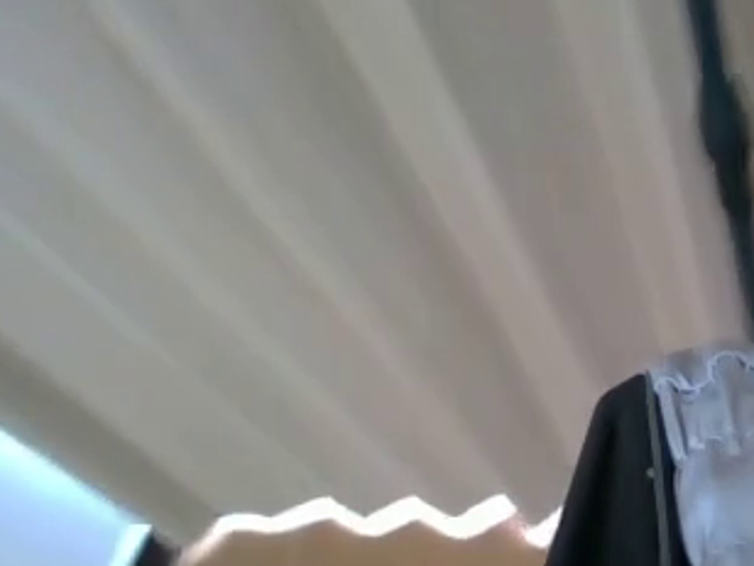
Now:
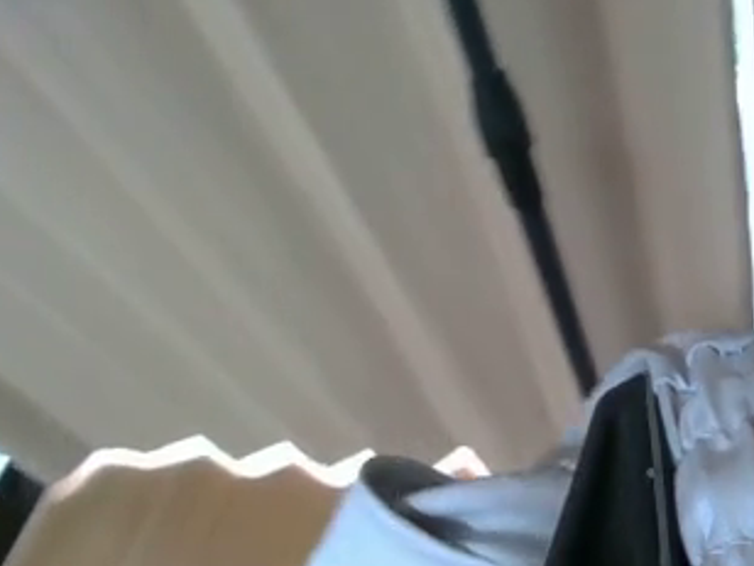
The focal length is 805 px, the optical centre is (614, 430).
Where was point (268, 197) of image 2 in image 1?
[419, 245]
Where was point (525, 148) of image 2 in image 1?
[743, 152]
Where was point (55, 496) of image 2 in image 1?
[186, 562]
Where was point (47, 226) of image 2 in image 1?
[203, 293]
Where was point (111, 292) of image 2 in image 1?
[256, 354]
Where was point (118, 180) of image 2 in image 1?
[277, 240]
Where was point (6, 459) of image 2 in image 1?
[145, 528]
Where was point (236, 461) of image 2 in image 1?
[362, 520]
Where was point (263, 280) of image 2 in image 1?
[408, 329]
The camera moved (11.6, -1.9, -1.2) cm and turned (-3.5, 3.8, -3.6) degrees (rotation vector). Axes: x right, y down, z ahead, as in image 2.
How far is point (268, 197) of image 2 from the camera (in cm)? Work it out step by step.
In image 1: (419, 245)
Lens distortion: small
With the camera's turn undone = (419, 245) rotated by (3.5, -3.8, 3.6) degrees = (372, 174)
Shift in x = 372 − 268 = 104 px
Pixels from centre = 372 − 614 = -242 px
Depth = (focal length × move right − pixels from centre × move ahead) / shift = (805 × 11.6 − (-242) × (-1.2)) / 104 = (9338 − 290.4) / 104 = 9047.6 / 104 = 87.0 cm
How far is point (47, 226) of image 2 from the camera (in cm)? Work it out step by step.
In image 1: (203, 293)
Lens distortion: small
With the camera's turn undone = (203, 293) rotated by (3.5, -3.8, 3.6) degrees = (139, 207)
Shift in x = 139 − 47 = 92 px
Pixels from centre = 139 − 614 = -475 px
Depth = (focal length × move right − pixels from centre × move ahead) / shift = (805 × 11.6 − (-475) × (-1.2)) / 92 = (9338 − 570) / 92 = 8768 / 92 = 95.3 cm
